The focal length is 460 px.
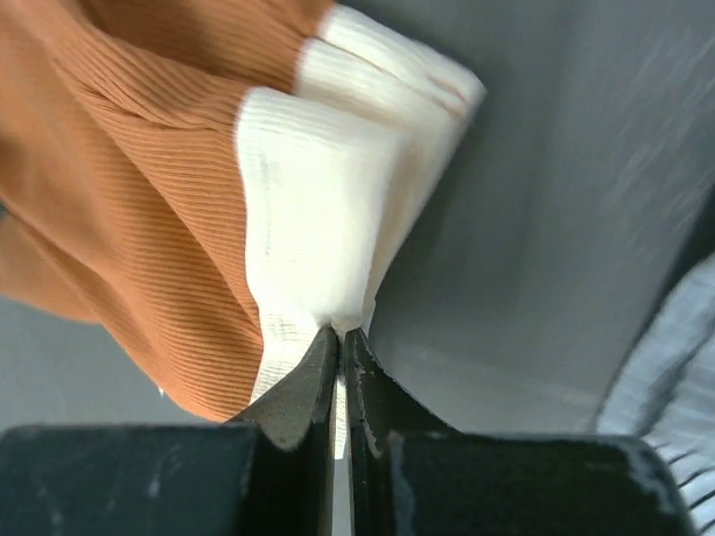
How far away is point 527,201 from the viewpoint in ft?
0.36

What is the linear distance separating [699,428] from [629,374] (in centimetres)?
1.9

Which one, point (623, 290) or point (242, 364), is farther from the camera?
point (242, 364)

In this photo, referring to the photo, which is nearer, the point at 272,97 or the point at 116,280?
the point at 272,97

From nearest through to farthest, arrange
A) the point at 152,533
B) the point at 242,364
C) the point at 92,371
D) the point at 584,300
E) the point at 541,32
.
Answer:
the point at 152,533 < the point at 541,32 < the point at 584,300 < the point at 242,364 < the point at 92,371

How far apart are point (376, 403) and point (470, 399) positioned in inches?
2.87

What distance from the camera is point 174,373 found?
16.3 cm

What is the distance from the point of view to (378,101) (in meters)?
0.11

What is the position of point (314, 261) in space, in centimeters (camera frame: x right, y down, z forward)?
(-1.2, -0.2, 12.8)

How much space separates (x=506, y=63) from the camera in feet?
0.32

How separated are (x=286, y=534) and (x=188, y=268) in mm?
117

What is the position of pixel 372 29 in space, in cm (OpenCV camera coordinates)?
(0.3, -5.4, 10.4)

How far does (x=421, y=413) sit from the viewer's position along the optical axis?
0.08 metres

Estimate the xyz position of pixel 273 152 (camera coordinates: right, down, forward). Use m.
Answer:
(-0.021, -0.029, 0.115)

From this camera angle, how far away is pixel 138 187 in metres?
0.14

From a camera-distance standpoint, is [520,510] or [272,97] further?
[272,97]

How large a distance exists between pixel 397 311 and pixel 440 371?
0.082ft

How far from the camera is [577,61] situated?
0.09m

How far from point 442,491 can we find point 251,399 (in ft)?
0.46

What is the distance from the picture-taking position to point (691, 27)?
0.279 feet

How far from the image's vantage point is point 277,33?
4.42 inches

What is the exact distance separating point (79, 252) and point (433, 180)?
0.425 ft

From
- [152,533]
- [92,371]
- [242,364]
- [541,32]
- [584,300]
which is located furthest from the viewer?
[92,371]
